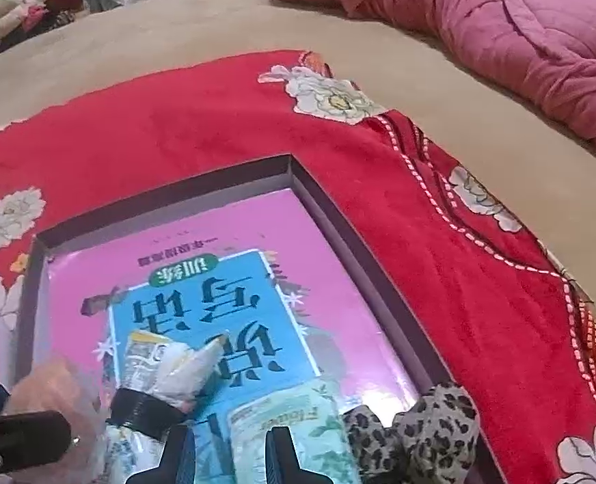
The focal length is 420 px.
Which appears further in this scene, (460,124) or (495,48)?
(495,48)

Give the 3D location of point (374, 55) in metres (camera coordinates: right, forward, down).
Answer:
(0.135, 0.655, -0.315)

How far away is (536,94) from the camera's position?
0.49 meters

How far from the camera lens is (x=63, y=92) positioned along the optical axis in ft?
2.23

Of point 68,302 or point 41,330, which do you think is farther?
point 68,302

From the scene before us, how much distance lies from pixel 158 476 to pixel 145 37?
1052 mm

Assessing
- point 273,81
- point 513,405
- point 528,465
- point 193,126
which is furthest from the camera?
point 273,81

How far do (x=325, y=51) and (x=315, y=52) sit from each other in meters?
0.02

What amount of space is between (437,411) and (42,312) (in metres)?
0.27

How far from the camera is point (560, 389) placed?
0.21 meters

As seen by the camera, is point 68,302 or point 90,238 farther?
point 90,238

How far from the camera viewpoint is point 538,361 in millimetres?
225

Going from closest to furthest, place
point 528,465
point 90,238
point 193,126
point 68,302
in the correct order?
1. point 528,465
2. point 68,302
3. point 90,238
4. point 193,126

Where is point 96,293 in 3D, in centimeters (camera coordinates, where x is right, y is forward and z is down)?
(-14.6, 28.1, 3.4)

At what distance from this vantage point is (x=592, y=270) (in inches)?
11.31

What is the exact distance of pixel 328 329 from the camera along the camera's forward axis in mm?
250

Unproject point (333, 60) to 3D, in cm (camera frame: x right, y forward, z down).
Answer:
(6.5, 63.6, -29.3)

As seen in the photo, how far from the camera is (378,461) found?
165 millimetres

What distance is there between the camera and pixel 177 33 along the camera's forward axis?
890 mm

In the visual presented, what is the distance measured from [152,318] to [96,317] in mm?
43

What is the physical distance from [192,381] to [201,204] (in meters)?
0.18

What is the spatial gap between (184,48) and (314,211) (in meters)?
0.62

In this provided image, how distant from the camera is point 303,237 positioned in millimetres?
311
